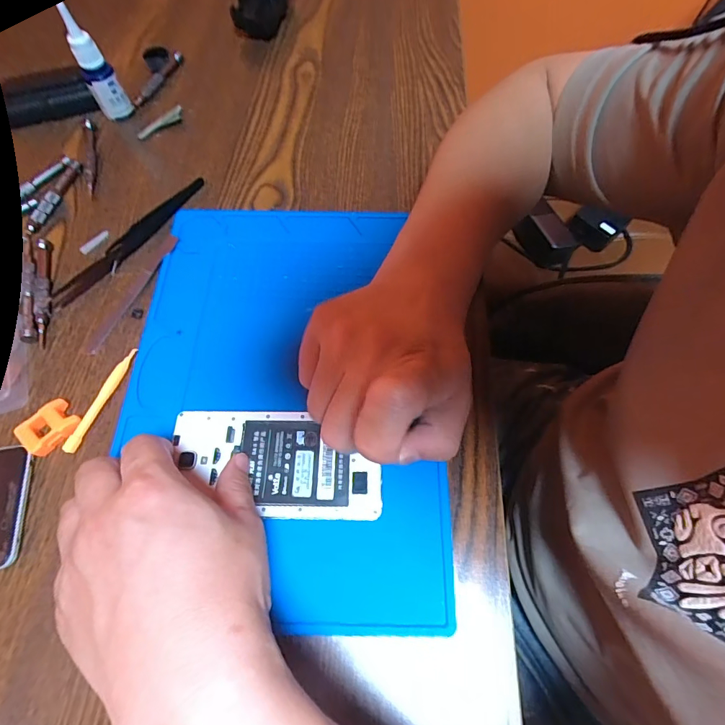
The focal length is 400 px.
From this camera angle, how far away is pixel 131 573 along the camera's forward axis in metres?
0.17

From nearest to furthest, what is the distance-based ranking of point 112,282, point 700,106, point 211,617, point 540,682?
point 211,617 < point 700,106 < point 112,282 < point 540,682

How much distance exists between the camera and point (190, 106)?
437 millimetres

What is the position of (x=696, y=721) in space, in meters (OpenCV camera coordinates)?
(0.176, 0.189, 0.214)

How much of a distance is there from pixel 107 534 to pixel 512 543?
1.210 feet

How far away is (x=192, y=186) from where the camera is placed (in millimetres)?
383

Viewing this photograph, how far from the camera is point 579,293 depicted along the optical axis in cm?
56.5

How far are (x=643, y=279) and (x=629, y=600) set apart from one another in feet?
1.42

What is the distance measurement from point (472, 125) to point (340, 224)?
131mm

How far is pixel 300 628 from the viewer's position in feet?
0.78

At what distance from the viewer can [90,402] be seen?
11.52 inches

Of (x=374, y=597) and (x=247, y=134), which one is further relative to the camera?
(x=247, y=134)

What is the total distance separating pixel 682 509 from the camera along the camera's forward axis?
0.26 m

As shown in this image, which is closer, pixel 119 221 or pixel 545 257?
pixel 119 221

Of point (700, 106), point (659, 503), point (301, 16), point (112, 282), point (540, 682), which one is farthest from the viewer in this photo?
point (301, 16)

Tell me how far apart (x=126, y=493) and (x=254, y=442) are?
94 mm

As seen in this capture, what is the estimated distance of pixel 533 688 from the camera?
0.39m

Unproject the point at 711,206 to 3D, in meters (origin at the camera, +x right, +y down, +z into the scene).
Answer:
(0.191, -0.085, 0.222)

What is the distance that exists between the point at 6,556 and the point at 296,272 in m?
0.27

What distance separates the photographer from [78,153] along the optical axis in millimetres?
396

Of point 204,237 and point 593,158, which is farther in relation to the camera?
point 204,237

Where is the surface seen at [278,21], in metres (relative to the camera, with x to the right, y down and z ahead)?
(-0.110, -0.446, 0.529)

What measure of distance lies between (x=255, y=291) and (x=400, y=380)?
0.700 ft
